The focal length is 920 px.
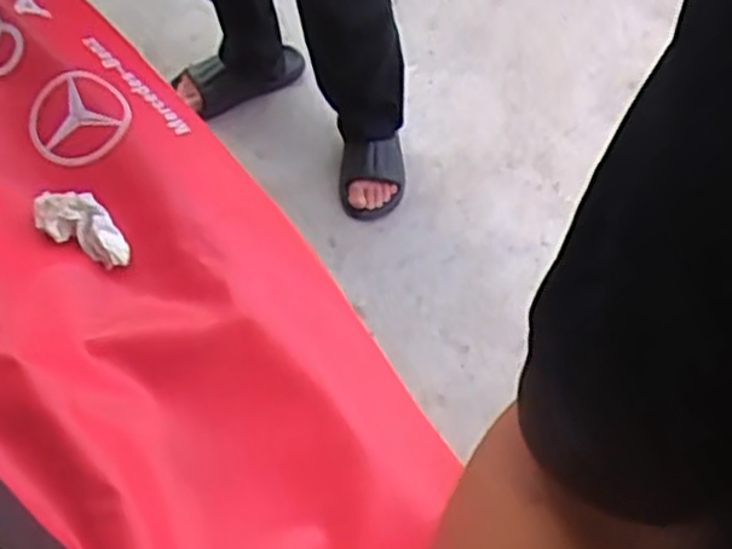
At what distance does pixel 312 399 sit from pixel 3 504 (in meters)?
0.221

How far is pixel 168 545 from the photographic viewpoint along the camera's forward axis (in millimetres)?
607

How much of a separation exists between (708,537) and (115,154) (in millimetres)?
581

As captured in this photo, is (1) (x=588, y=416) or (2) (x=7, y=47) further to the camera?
(2) (x=7, y=47)

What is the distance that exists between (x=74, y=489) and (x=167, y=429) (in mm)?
74

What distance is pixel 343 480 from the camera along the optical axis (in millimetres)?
657

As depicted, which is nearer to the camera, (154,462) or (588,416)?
(588,416)

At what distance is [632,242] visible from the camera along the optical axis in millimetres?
310

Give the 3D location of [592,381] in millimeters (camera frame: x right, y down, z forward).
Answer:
(81, 39, 329)

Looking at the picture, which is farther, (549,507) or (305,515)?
(305,515)

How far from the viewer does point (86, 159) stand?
0.775 m

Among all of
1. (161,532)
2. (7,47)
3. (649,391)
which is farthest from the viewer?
(7,47)

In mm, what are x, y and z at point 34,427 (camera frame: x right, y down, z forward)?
(-228, 105, 631)

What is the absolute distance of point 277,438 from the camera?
2.179 ft

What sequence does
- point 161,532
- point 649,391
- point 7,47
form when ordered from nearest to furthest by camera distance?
point 649,391 → point 161,532 → point 7,47

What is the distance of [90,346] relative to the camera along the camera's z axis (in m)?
0.658

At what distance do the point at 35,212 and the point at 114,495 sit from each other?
0.239 metres

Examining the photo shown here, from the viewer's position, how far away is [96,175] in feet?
2.596

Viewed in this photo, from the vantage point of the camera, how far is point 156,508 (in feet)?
2.030

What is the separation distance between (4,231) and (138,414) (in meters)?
0.184

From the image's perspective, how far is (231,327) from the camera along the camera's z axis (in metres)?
0.683

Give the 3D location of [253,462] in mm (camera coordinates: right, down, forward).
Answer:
(-80, 133, 650)

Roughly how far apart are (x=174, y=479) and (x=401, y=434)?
0.165m
